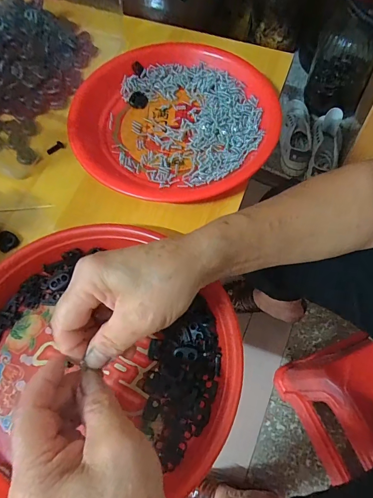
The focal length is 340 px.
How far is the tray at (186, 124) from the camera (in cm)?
37.6
